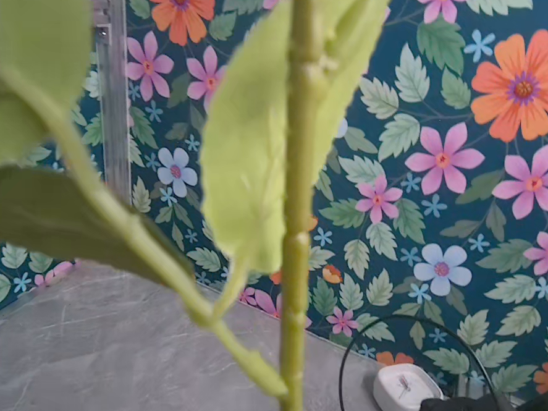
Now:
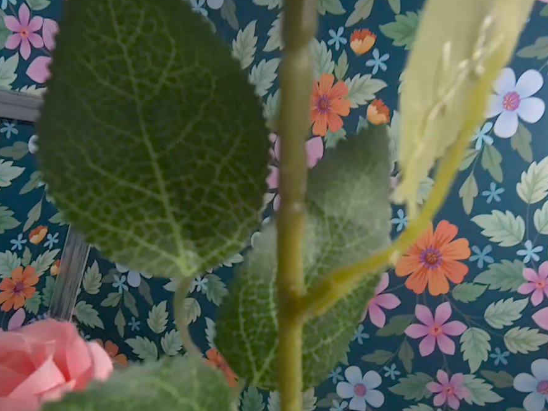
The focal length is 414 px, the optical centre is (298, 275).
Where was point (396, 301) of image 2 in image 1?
[479, 157]
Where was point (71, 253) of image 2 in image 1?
[115, 174]
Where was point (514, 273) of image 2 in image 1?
out of view
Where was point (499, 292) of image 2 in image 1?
out of view
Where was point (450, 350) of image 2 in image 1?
out of view
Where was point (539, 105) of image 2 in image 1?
out of view
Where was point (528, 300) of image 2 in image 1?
out of view
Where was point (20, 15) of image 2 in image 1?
out of view
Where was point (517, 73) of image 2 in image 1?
out of view
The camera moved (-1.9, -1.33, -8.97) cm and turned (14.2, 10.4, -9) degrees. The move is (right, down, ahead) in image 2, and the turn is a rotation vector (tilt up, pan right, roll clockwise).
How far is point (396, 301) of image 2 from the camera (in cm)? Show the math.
Same point in image 1: (479, 157)
Lens distortion: small, but non-square pixels can throw off triangulation
Depth by eye ≈ 72.5 cm
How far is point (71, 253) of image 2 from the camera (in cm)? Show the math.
Same point in image 1: (115, 174)
Lens distortion: small, but non-square pixels can throw off triangulation
Depth by eye ≈ 87.3 cm
